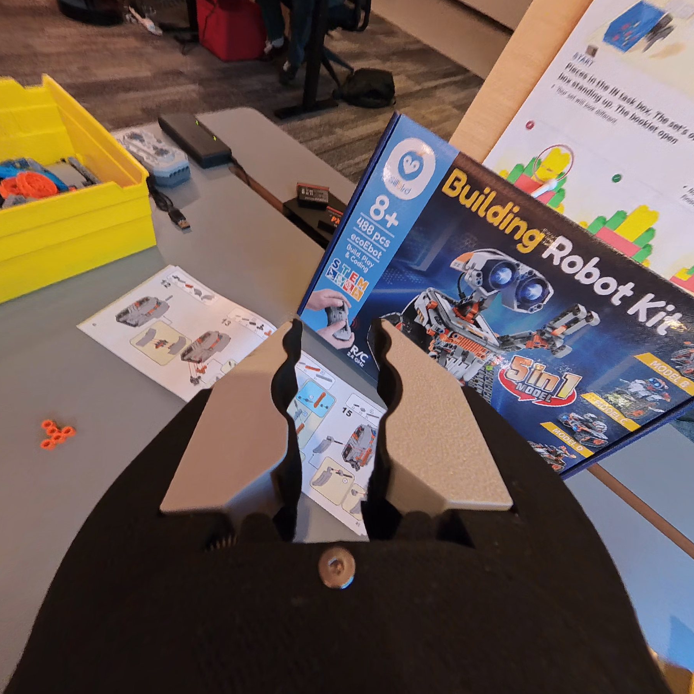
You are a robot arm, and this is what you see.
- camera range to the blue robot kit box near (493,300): 273 mm
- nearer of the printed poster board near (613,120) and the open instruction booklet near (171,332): the printed poster board
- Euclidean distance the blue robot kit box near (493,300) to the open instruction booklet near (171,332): 334 mm
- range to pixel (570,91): 265 mm
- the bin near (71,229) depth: 315 mm
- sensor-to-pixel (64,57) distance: 1818 mm
